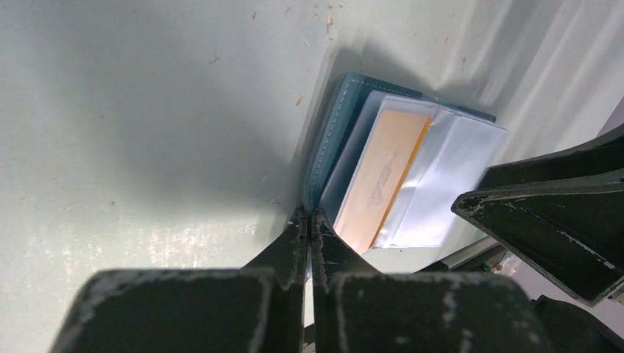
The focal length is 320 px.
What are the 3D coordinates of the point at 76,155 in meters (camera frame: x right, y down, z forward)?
(-0.065, -0.006, 0.085)

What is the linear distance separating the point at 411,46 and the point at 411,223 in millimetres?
111

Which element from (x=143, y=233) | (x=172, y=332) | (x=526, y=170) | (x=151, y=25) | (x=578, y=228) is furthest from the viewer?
(x=526, y=170)

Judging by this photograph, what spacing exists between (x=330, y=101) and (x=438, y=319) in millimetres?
108

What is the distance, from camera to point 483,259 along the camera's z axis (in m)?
0.399

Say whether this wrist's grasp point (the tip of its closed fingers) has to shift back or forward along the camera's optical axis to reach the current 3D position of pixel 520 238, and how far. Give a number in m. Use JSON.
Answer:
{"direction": "forward", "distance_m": 0.026}

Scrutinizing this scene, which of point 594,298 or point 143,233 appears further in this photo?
point 594,298

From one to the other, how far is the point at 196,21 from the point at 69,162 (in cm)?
5.2

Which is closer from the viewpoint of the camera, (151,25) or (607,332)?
(151,25)

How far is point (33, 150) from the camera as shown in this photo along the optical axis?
7.9 cm

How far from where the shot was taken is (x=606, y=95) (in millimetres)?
393

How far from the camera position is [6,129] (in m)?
0.074

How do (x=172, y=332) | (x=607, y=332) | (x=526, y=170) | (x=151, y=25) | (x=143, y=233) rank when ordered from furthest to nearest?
(x=607, y=332) > (x=526, y=170) > (x=143, y=233) > (x=151, y=25) > (x=172, y=332)

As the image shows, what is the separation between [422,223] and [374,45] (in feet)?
0.423

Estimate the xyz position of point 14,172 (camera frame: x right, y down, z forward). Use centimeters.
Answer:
(-7.6, -0.1, 7.9)

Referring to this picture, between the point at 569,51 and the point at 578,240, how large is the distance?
0.580 feet

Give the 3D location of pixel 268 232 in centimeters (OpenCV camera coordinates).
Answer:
(-2.1, 2.5, 14.7)

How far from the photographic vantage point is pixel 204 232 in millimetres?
125

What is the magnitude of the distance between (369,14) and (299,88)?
3.9 cm

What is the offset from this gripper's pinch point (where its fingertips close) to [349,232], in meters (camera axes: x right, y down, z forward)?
(0.020, 0.009, 0.014)

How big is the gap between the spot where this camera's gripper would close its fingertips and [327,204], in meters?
0.010

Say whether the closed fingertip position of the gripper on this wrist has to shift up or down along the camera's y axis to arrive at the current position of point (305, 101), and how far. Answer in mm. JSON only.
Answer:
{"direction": "up", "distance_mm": 48}

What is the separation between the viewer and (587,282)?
0.521 feet

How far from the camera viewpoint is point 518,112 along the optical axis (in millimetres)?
253

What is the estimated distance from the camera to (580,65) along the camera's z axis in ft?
0.933

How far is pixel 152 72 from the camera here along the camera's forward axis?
86mm

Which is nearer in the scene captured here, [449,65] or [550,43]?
[449,65]
